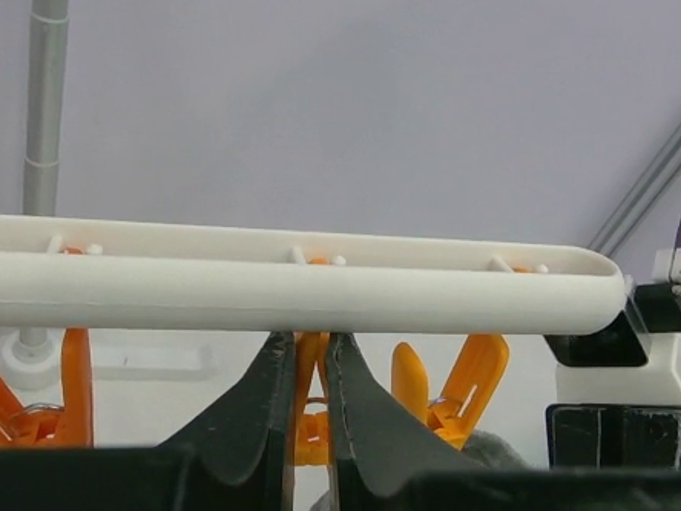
<question>does the point at (371, 355) sit further than 20 inches away from the lens
True or false?</question>
<answer>true</answer>
<question>Give the depth of the point at (440, 413) relative to the camera. I need it in inches.</question>
<answer>7 inches.</answer>
<question>If you measured straight from the point at (628, 358) to the point at (575, 223) with a ruler, what would you get in inches?</question>
<answer>I'd say 27 inches.</answer>
<question>Between the point at (393, 451) and the point at (83, 69), what's the distance in inches?</question>
<answer>That's roughly 18 inches.</answer>
<question>Looking at this photo, would you say the point at (83, 69) is nearer to the camera than the point at (628, 358)? True or false?</question>
<answer>false</answer>
